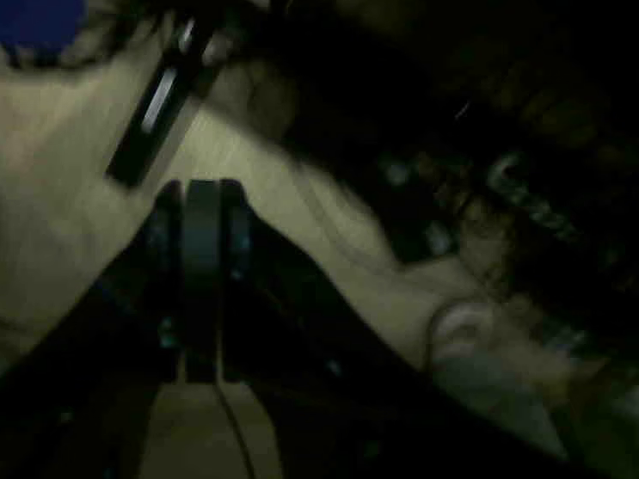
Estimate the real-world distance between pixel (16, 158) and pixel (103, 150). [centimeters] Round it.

approximately 16 cm

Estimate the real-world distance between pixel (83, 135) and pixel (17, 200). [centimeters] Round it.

approximately 18 cm

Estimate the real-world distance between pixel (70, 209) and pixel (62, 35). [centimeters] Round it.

approximately 51 cm

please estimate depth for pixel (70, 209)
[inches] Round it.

approximately 29 in

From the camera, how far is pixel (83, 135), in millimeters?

approximately 676 mm

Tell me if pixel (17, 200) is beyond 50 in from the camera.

no

